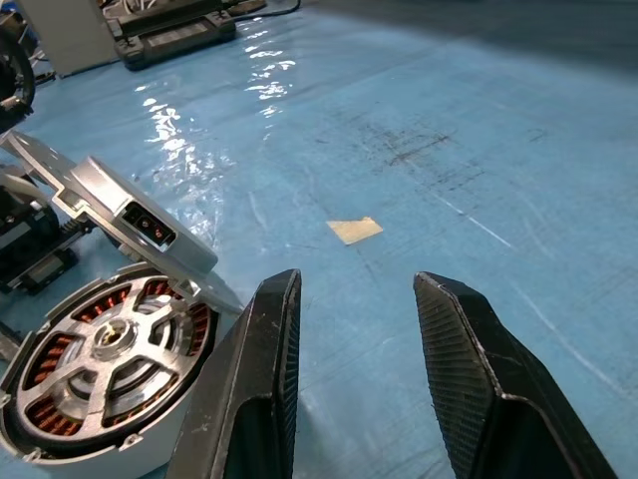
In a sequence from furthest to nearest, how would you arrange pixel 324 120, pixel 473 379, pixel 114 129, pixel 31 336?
1. pixel 114 129
2. pixel 324 120
3. pixel 31 336
4. pixel 473 379

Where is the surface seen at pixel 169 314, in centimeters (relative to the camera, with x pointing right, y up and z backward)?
(-6.0, -3.0, -16.3)

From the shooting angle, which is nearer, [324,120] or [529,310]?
[529,310]

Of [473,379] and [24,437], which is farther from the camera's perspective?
[24,437]

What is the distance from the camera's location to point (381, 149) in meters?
0.309

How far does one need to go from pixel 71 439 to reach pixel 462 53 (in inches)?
18.86

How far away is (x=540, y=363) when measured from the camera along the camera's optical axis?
0.066m

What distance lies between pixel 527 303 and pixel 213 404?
167mm

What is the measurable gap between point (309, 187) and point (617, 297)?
191mm

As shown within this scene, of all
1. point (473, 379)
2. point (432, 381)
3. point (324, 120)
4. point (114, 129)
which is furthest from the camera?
point (114, 129)

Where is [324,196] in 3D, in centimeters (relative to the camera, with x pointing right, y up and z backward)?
(0.7, 3.2, -27.5)

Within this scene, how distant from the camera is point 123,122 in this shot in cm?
46.5

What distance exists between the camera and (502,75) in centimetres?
37.3

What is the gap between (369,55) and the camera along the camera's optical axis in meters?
0.484

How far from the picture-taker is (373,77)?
1.402 ft

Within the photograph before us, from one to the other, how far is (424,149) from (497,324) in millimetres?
246

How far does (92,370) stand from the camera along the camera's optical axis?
5.96 inches

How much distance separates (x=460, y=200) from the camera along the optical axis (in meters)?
0.245

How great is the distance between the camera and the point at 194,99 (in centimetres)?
47.8

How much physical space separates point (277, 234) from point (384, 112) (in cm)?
17.7

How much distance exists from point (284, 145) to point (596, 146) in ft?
0.765

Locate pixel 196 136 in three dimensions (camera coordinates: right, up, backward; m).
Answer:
(-0.118, 0.107, -0.393)

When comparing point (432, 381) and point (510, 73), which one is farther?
point (510, 73)
